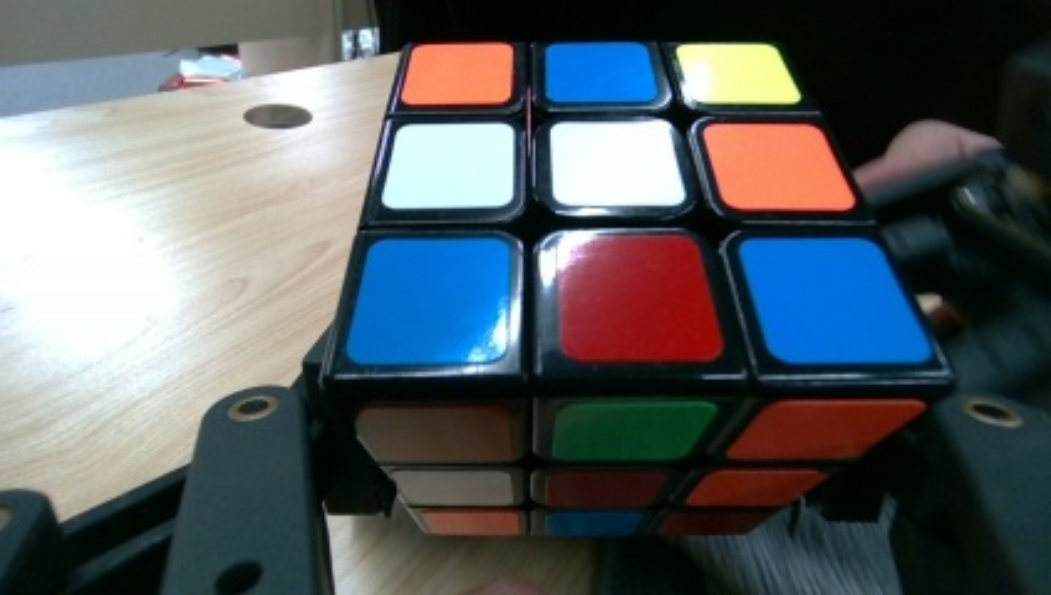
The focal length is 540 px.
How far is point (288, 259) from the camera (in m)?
0.280
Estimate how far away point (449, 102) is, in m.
0.082
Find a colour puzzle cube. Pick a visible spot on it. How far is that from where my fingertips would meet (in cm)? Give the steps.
Where the fingertips would meet: at (573, 307), depth ~ 11.2 cm
Colour puzzle cube: at (633, 348), depth ~ 6.0 cm
Forward = object depth - fingertip depth = 6.0 - 11.2 = -5.2 cm
Right of the fingertips ~ 0.2 cm
Down from the fingertips ~ 0.4 cm
Straight-line distance = sqrt(forward**2 + right**2 + down**2) = sqrt((-5.2)**2 + 0.2**2 + 0.4**2) = 5.2 cm
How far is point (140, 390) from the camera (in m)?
0.204
